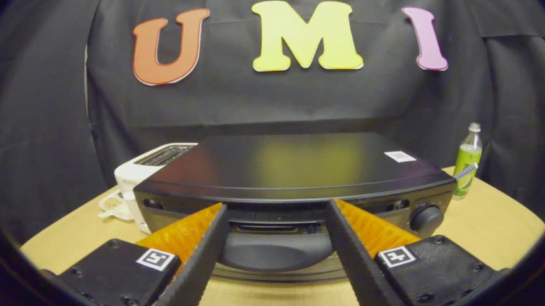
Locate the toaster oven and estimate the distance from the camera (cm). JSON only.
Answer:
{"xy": [297, 165], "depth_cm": 21.5}

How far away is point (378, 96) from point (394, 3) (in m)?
0.472

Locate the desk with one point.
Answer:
(489, 225)

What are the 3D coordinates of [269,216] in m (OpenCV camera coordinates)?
(-0.002, 0.055, 0.151)

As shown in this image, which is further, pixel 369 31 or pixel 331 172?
pixel 369 31

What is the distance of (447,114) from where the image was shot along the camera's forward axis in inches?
21.73

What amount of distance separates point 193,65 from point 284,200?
1.917 ft

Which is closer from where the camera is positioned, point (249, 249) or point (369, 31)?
point (249, 249)

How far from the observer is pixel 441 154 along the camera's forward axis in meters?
0.587

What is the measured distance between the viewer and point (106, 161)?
0.601 m

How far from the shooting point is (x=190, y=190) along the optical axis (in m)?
0.167

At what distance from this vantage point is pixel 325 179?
0.584ft

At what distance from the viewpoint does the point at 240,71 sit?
1.822ft

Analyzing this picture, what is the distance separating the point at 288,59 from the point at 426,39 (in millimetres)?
532

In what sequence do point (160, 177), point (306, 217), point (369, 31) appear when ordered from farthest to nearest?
point (369, 31) → point (160, 177) → point (306, 217)

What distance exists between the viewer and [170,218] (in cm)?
16.1

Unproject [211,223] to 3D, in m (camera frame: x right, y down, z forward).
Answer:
(-0.038, 0.052, 0.123)

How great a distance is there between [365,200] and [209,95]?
54.6 cm

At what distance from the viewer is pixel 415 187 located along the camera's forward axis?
14.3cm
